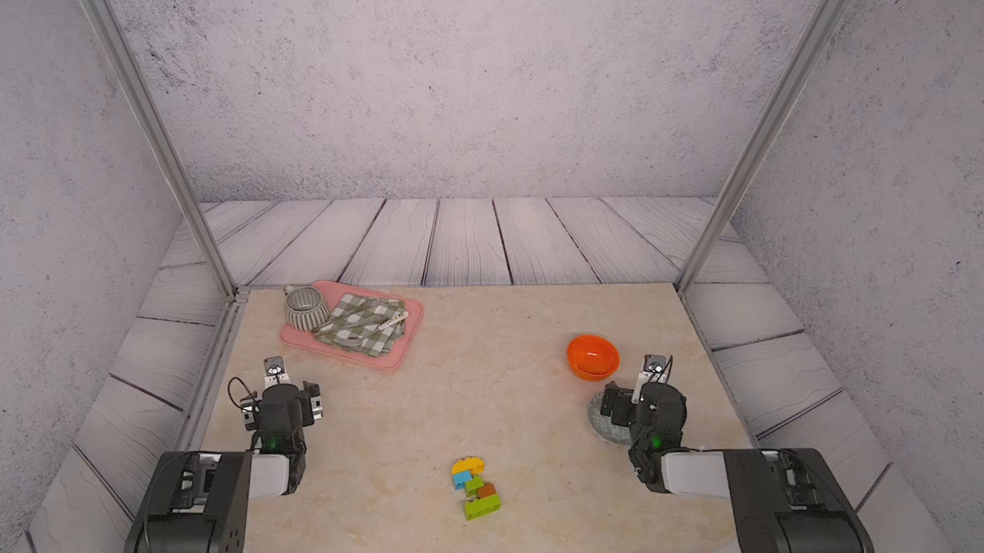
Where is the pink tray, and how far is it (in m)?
(377, 328), 1.129 m
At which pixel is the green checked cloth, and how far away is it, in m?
(373, 326), 1.134 m
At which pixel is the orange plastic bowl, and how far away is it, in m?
(593, 358), 1.058 m
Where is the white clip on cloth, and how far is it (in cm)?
(399, 316), 114.4 cm
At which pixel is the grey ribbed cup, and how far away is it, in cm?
(308, 310), 109.1 cm
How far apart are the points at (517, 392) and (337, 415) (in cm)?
38.6
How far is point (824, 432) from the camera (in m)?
0.837
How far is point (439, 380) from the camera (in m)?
1.059
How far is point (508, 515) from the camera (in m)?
0.867
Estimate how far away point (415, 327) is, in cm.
114.1
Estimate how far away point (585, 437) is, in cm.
96.3
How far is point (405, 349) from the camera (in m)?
1.094
